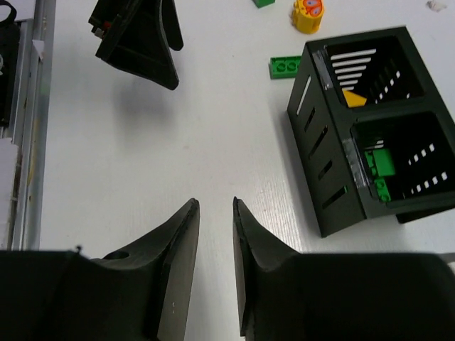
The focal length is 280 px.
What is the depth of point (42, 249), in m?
0.352
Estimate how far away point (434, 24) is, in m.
0.451
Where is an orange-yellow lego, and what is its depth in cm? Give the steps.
Location: (308, 25)
Endpoints: (292, 17), (321, 17)
Apparent span = 321 - 292 = 29 px
Actual span ≈ 4.7 cm
Depth = focal length * actual span / apparent span = 280 * 4.7 / 29 = 45.4 cm
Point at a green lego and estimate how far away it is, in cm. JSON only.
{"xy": [283, 67], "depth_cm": 42.6}
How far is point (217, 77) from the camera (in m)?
0.432
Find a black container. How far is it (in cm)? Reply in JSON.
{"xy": [403, 123], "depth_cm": 27.2}
